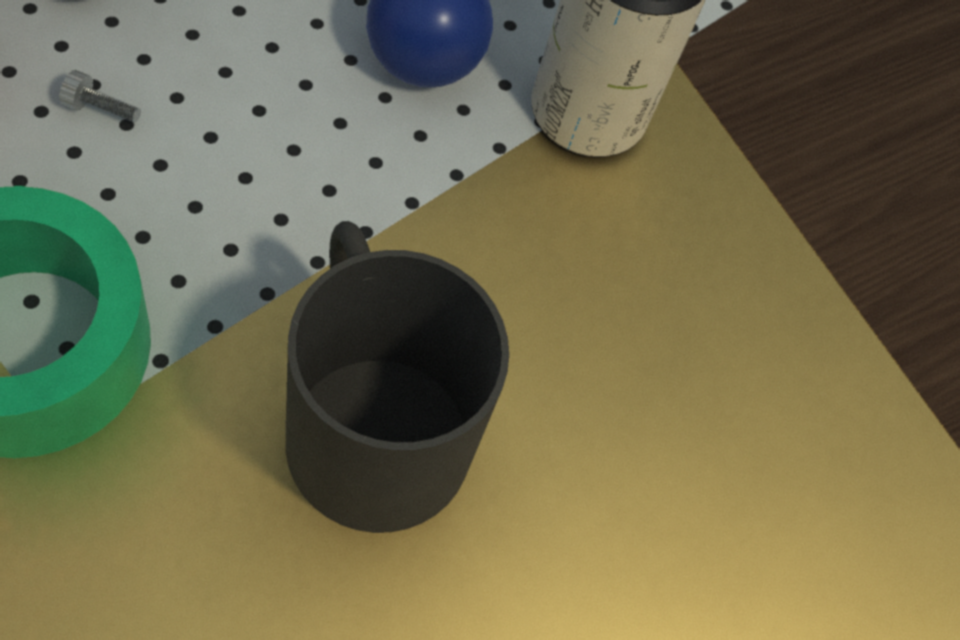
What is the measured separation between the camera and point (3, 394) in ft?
1.62

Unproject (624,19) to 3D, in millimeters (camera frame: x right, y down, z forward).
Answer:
(66, -138, 555)

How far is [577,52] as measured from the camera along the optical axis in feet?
1.93

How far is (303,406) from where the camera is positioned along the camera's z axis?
1.511ft

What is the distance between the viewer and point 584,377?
0.59 meters

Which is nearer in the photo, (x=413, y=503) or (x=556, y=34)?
(x=413, y=503)

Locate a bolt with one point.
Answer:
[84,94]

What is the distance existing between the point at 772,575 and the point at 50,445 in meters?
0.33

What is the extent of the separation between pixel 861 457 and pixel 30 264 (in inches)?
16.19

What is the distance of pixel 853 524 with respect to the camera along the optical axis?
1.900 ft

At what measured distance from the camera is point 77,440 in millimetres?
537

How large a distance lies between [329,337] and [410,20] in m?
0.18

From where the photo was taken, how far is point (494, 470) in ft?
1.85

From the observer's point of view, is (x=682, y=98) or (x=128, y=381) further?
(x=682, y=98)

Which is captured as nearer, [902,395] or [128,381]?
[128,381]

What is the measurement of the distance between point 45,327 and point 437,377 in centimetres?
18.4

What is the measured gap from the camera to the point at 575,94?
2.004ft

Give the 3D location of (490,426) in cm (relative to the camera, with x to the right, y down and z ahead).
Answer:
(0.5, 5.1, 57.4)
